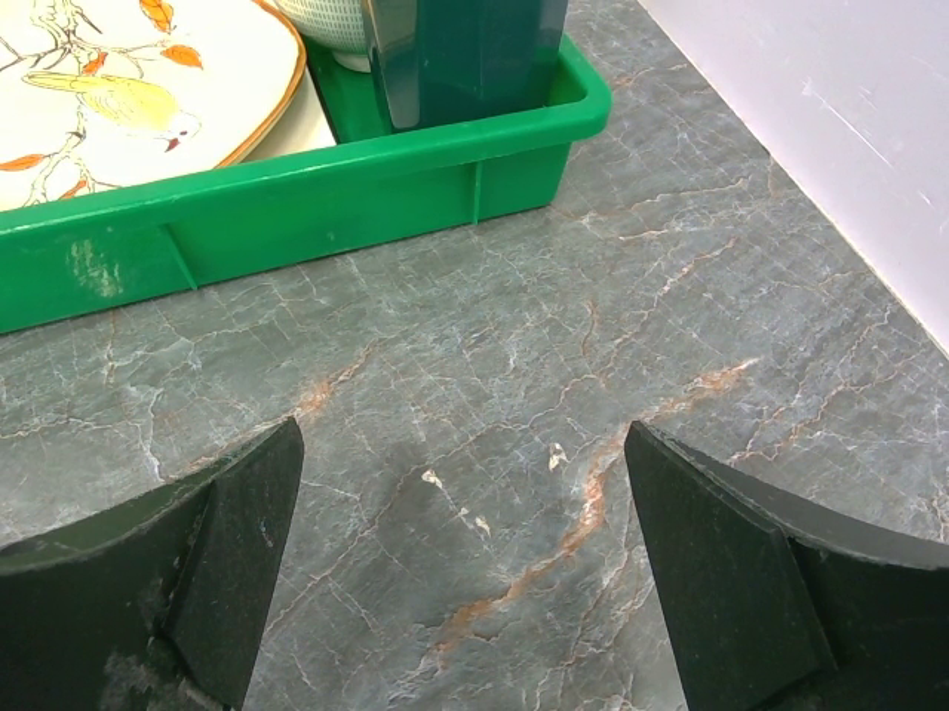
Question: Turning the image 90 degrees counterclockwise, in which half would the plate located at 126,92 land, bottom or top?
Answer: Bottom

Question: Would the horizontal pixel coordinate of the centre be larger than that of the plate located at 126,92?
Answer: Yes

